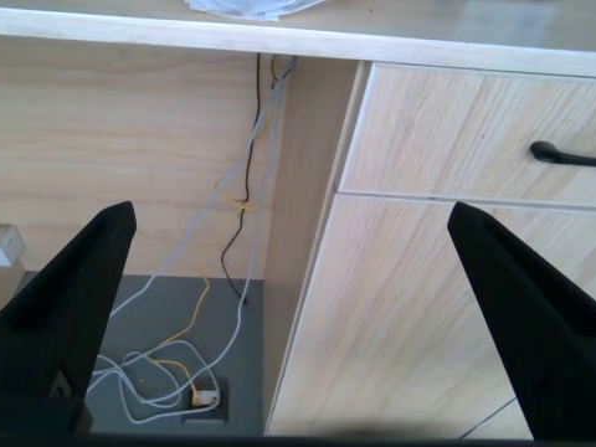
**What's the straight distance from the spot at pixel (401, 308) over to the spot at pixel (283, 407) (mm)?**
369 millimetres.

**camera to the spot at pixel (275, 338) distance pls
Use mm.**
772 millimetres.

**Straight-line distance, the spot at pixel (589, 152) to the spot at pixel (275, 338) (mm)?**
569 millimetres.

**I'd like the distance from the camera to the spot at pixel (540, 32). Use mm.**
323 millimetres.

